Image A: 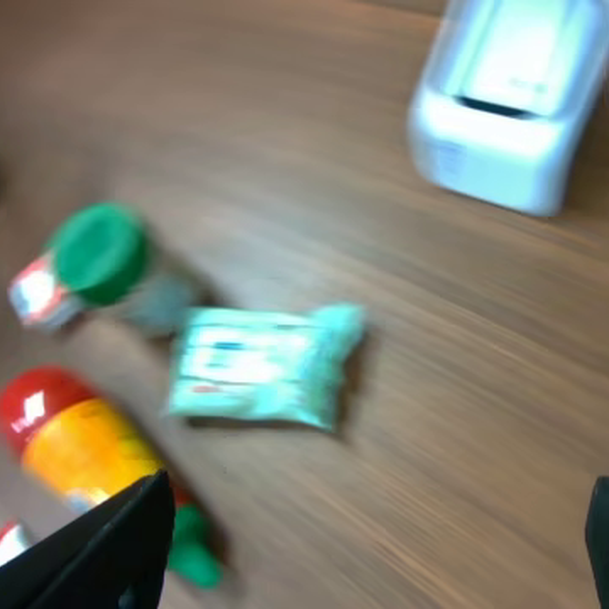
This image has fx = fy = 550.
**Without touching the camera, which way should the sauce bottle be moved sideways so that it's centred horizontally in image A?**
right

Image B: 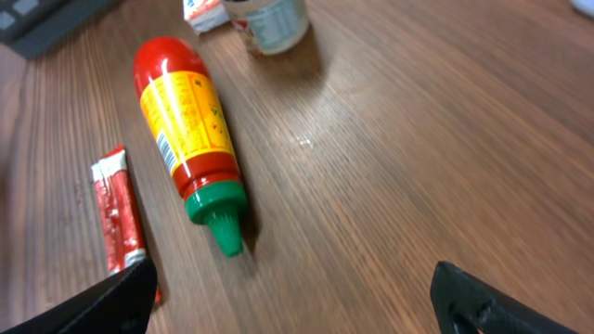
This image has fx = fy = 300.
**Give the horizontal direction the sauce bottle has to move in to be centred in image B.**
right

